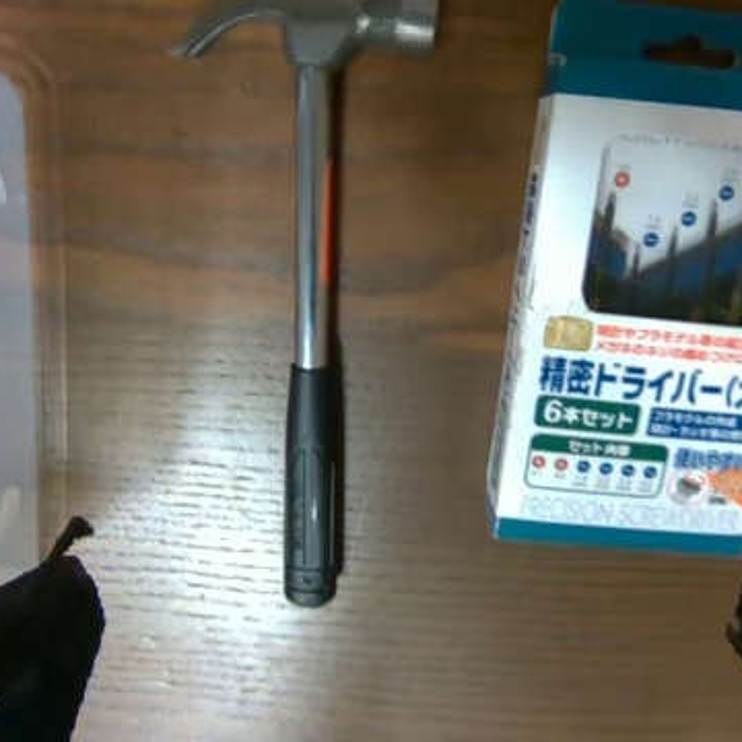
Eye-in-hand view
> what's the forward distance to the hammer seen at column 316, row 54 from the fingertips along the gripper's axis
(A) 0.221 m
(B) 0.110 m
B
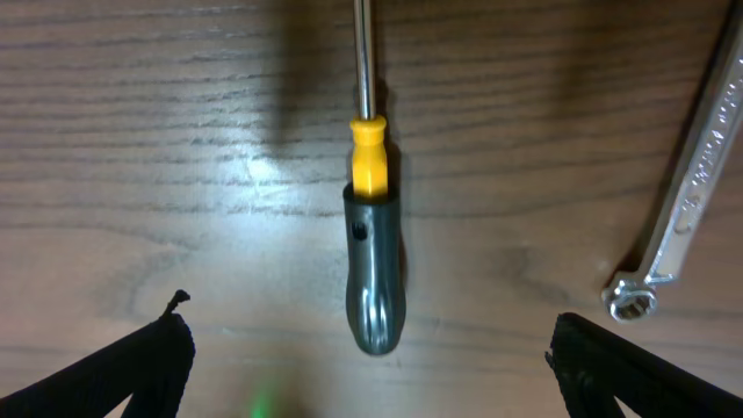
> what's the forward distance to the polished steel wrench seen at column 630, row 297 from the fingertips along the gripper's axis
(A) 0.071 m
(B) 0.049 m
B
